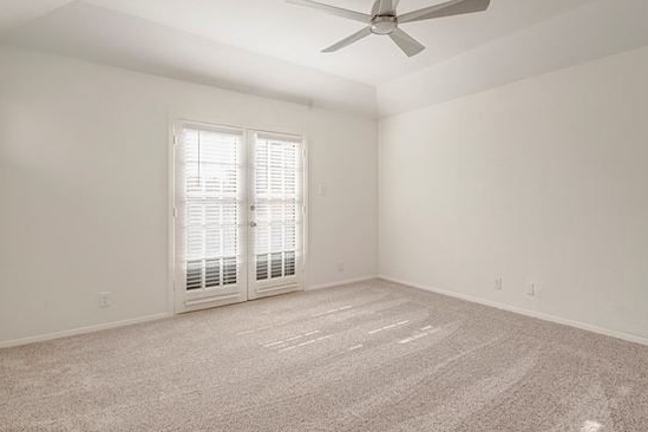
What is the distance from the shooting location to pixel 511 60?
3.44 metres

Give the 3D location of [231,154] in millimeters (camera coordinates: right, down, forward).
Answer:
(-1085, -743, 4220)

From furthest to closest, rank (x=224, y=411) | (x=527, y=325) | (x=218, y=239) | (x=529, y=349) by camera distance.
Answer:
1. (x=218, y=239)
2. (x=527, y=325)
3. (x=529, y=349)
4. (x=224, y=411)

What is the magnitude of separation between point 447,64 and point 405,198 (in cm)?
193

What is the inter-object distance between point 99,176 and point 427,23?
3.36 meters

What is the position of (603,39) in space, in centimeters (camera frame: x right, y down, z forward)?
(242, -152, 284)

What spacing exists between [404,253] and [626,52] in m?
3.33

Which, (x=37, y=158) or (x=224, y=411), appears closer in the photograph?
(x=224, y=411)

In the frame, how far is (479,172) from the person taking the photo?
4101 mm

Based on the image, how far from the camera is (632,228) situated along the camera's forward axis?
2.92 m

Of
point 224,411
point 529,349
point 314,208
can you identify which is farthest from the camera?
point 314,208

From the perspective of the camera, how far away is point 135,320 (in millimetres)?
3655

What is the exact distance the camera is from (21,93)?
3.09 metres

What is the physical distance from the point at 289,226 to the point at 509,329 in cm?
281

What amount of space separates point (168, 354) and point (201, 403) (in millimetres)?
875

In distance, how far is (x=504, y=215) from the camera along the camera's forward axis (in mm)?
3877

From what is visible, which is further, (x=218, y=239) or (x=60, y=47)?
(x=218, y=239)

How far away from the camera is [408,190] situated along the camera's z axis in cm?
502

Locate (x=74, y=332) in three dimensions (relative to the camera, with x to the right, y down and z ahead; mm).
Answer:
(-2242, 1044, 3354)

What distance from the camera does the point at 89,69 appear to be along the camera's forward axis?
11.0ft

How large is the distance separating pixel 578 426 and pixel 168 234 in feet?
12.2

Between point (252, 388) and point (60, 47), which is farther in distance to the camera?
point (60, 47)

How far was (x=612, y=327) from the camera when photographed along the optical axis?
3.06 metres
